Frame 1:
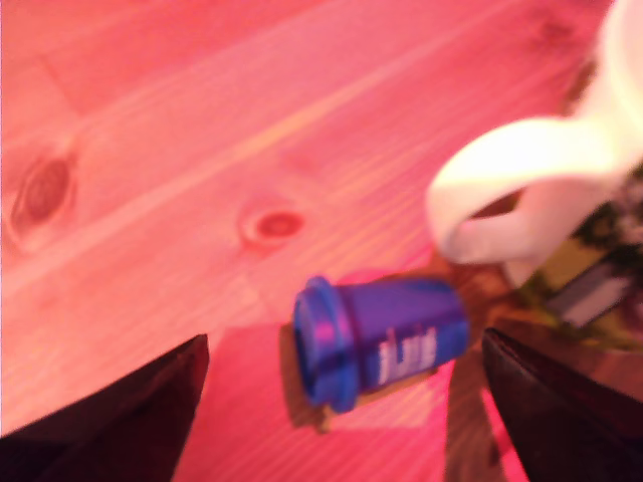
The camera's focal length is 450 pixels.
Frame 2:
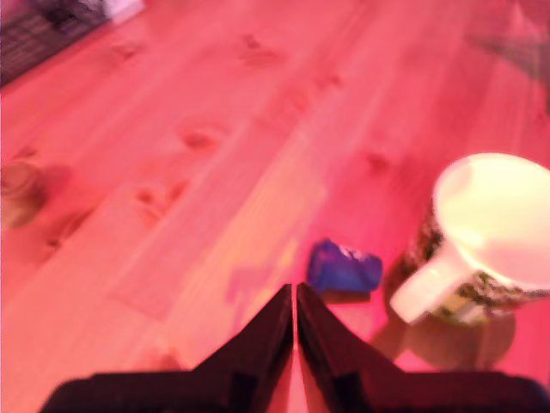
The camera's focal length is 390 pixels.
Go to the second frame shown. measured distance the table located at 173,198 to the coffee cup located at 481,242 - 0.222 meters
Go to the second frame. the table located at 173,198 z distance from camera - 0.298 meters
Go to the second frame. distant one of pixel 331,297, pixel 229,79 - pixel 229,79
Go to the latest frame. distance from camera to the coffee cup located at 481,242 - 0.261 meters
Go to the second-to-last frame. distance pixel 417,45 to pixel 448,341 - 0.139 meters
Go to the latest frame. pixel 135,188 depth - 0.302 meters
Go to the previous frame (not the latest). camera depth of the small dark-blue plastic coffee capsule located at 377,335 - 0.112 meters
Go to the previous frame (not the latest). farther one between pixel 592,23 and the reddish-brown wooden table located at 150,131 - pixel 592,23
